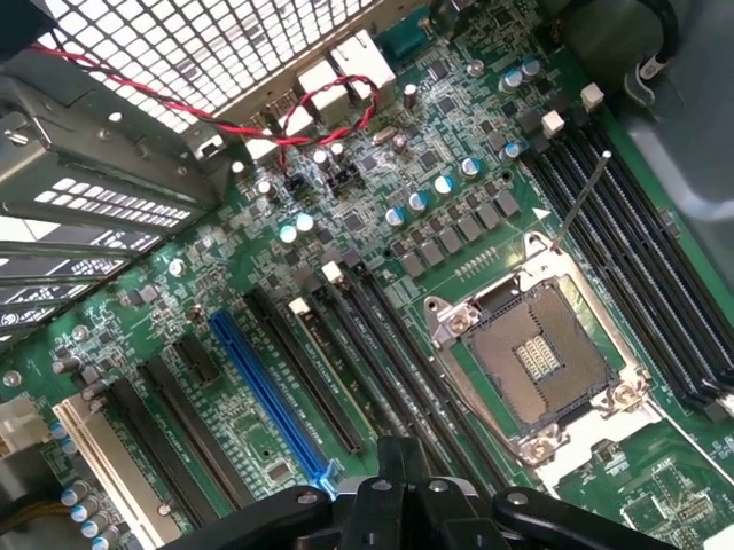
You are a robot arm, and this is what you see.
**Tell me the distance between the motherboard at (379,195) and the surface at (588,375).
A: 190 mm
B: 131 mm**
B

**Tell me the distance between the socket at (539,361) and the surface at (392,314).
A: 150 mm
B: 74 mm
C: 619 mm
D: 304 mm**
B

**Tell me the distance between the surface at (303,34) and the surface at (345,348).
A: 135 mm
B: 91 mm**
A

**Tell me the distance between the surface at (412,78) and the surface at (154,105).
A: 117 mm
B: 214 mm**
A

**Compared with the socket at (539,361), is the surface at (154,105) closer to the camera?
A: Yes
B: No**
A

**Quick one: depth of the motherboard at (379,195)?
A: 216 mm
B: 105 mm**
A

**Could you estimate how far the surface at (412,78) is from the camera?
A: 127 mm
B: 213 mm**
B

